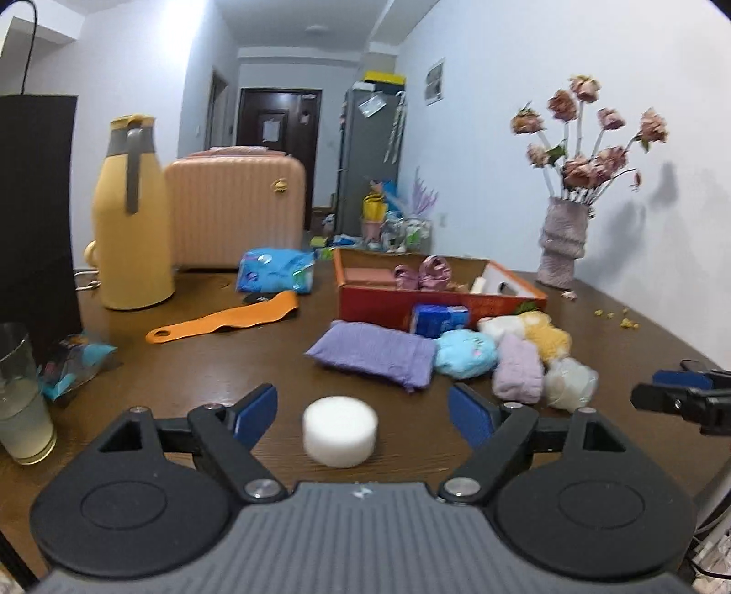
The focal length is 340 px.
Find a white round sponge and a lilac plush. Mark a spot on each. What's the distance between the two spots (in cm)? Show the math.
White round sponge: at (341, 431), depth: about 24.5 cm
Lilac plush: at (519, 373), depth: about 33.2 cm
Offset in the image plane: about 18.3 cm
Depth offset = 33.2 - 24.5 = 8.7 cm
Straight-line distance = sqrt(offset in the image plane^2 + depth offset^2) = sqrt(18.3^2 + 8.7^2) = 20.3 cm
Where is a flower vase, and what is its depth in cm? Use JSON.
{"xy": [562, 237], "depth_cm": 74.6}
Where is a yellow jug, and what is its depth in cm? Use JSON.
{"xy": [130, 214], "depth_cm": 39.8}
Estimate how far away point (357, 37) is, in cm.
313.7
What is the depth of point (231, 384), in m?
0.328
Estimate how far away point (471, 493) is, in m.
0.057
